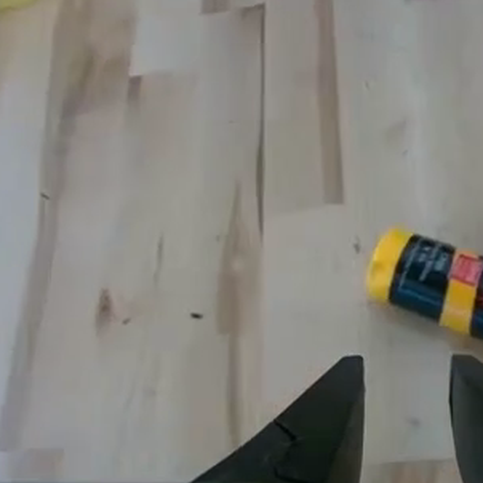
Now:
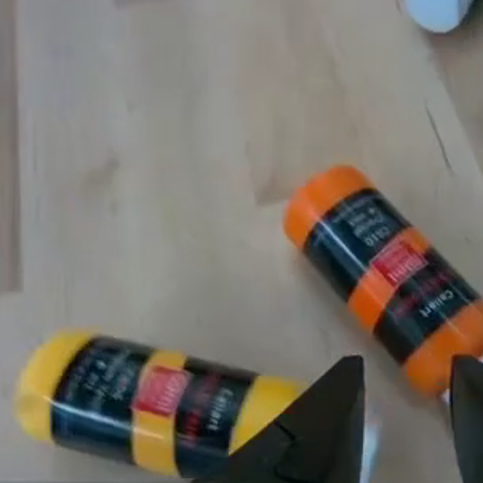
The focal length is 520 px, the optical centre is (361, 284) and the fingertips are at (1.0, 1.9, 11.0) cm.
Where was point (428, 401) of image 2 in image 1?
out of view
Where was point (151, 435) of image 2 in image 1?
[458, 300]
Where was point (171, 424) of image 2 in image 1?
[474, 292]
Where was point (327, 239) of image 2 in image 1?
out of view
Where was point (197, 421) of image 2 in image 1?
out of view
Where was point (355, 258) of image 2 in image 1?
out of view
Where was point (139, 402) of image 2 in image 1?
[454, 275]
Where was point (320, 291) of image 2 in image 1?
out of view
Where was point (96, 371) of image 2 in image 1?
[424, 252]
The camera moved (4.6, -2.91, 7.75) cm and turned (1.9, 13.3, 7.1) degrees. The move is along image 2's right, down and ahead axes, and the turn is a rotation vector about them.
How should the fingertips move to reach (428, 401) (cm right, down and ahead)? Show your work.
Same point in image 1: out of view, so can't triangulate
Estimated depth ~ 17.2 cm
Right of the camera = (x - centre x) * depth / focal length = (428 - 361) * 17.2 / 520 = 2.2 cm
Down from the camera = (y - centre y) * depth / focal length = (401 - 284) * 17.2 / 520 = 3.9 cm
From the fingertips = (right, down, depth) - fingertips = (2.2, 3.9, 17.2) - (1.0, 1.9, 11.0) = (1.2, 2.0, 6.2) cm
Between the fingers? no
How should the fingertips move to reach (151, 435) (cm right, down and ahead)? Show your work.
Same point in image 1: (458, 300)
Lens distortion: small
Without the rotation = (458, 300) rotated by (-1.9, -13.3, -7.1) degrees = (339, 312)
Disparity in x = 339 - 151 = 188 px
Pixels from centre = 339 - 361 = -22 px
Depth = (focal length * move right - pixels from centre * move ahead) / disparity = (520 * 4.6 - (-22) * 7.75) / 188 = (2392 - (-170.5)) / 188 = 2562.5 / 188 = 13.6 cm
Right of the camera = (x - centre x) * depth / focal length = (151 - 361) * 13.6 / 520 = -5.5 cm
Down from the camera = (y - centre y) * depth / focal length = (435 - 284) * 13.6 / 520 = 3.9 cm
From the fingertips = (right, down, depth) - fingertips = (-5.5, 3.9, 13.6) - (1.0, 1.9, 11.0) = (-6.5, 2.0, 2.6) cm
Between the fingers? no
